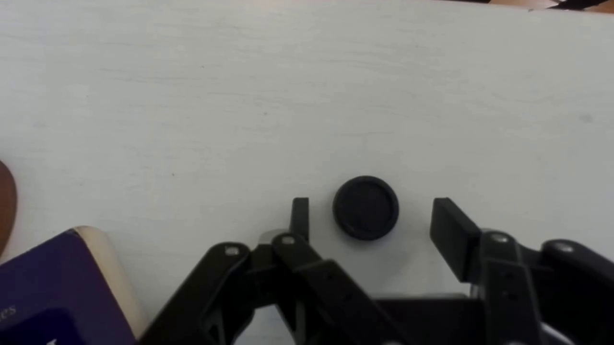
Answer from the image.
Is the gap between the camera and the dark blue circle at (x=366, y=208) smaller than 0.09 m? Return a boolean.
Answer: False
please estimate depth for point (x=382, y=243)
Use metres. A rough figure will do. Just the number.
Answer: 0.17
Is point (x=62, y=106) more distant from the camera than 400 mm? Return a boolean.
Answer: False
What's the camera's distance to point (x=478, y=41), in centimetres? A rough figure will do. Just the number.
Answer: 20
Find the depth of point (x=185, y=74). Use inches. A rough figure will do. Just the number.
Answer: 7
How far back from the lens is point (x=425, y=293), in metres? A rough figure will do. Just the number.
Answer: 0.17
